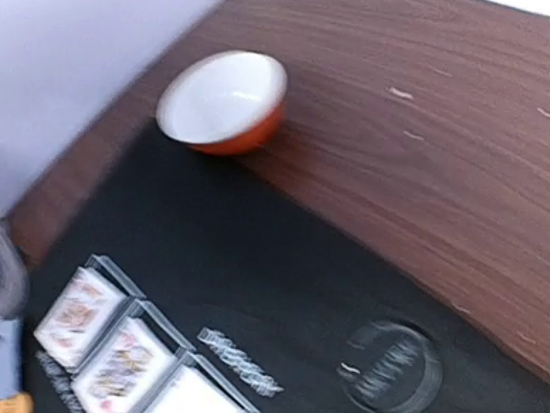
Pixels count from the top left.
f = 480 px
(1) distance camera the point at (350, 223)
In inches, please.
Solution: Around 15.0 in.
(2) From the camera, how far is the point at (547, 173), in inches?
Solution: Around 13.4 in.
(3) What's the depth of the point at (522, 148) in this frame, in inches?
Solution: Around 14.2 in.
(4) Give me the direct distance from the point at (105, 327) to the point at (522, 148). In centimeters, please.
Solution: Around 38.8 cm.
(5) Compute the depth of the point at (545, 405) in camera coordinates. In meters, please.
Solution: Around 0.246 m.
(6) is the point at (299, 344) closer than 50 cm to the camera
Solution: Yes.
